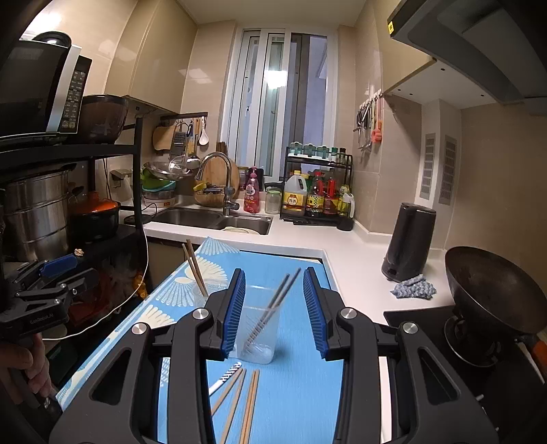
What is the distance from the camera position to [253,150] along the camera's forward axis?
1.384 m

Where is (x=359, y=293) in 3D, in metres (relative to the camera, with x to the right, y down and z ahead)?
(0.235, 0.190, 0.514)

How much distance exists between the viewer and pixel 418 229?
51.1 cm

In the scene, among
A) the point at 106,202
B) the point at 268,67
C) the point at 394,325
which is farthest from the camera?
the point at 268,67

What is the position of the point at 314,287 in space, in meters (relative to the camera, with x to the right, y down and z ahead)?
(0.021, 0.032, 0.102)

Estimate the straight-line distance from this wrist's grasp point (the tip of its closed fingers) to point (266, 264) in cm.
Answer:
62.1

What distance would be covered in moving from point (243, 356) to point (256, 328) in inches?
3.52

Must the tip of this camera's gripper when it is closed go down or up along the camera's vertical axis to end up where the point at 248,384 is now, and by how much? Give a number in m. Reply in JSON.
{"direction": "down", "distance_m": 0.247}

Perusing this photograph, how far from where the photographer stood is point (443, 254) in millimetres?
716

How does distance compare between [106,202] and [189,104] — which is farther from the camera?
[189,104]

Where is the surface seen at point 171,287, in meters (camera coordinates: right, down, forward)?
(-0.286, 0.179, 0.520)

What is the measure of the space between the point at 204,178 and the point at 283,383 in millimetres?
1096

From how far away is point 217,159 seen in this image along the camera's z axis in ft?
3.888

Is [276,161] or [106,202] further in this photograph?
[276,161]

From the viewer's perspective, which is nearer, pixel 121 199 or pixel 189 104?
pixel 121 199

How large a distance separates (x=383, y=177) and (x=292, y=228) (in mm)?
501

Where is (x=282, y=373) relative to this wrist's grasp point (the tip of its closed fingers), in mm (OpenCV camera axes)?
(16, 245, 191)

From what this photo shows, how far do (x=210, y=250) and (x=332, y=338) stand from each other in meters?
0.735

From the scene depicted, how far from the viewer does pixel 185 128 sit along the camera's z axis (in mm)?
1257

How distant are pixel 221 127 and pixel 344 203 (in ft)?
3.077

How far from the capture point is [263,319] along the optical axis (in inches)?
12.29

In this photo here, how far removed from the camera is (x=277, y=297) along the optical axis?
29.5cm

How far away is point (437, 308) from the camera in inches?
16.05

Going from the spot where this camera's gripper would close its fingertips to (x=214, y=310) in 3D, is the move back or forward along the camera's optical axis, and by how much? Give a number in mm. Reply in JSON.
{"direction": "back", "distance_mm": 47}

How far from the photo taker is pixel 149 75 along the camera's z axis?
30.74 inches

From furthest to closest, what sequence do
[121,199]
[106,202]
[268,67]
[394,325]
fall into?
1. [268,67]
2. [121,199]
3. [106,202]
4. [394,325]

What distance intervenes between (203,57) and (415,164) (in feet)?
5.001
